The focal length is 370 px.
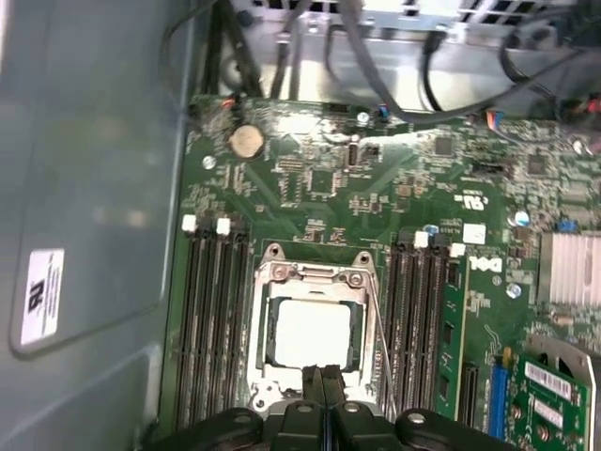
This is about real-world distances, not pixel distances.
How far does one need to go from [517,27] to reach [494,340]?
0.199 metres

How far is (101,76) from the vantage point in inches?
5.81

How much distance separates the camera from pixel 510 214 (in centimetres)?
22.8

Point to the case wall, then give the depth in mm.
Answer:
(93, 188), 147 mm

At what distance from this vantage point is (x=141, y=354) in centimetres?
20.6

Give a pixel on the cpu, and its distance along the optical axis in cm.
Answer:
(313, 332), 22.1 cm

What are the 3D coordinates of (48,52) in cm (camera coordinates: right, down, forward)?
(-8.0, -5.7, 11.8)

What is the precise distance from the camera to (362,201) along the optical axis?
0.761 feet

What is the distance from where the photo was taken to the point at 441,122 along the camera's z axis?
233mm

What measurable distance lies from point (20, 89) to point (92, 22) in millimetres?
49

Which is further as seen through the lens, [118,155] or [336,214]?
[336,214]

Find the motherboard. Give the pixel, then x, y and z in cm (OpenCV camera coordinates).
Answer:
[311, 188], at (0.8, -2.6, 23.4)

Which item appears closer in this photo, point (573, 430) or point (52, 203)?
point (52, 203)

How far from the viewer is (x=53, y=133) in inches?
4.83

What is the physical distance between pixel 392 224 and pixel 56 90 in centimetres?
18.1

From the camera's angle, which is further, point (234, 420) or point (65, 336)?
point (65, 336)

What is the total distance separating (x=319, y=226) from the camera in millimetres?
232

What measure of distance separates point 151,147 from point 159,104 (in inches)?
0.94

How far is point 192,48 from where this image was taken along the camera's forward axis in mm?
239

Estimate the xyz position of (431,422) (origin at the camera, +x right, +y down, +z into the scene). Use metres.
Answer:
(0.037, 0.053, 0.102)
